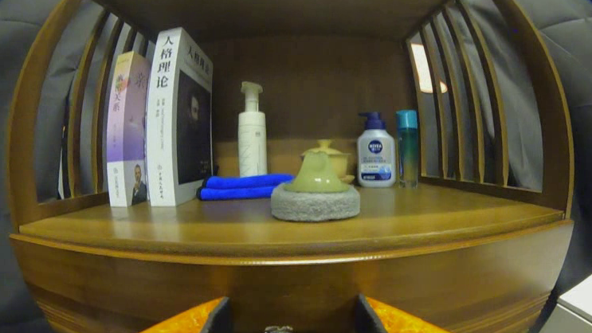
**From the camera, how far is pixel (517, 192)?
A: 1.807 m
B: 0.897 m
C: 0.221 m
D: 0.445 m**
C: 0.221 m

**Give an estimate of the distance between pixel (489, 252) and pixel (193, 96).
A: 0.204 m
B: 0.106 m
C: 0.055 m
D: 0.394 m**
D: 0.394 m

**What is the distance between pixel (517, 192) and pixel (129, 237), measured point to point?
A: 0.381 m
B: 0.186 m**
A: 0.381 m

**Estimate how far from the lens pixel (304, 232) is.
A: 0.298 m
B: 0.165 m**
B: 0.165 m

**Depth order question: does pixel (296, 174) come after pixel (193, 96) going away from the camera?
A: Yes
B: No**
A: Yes

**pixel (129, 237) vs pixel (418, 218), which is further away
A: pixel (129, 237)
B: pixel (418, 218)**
B: pixel (418, 218)

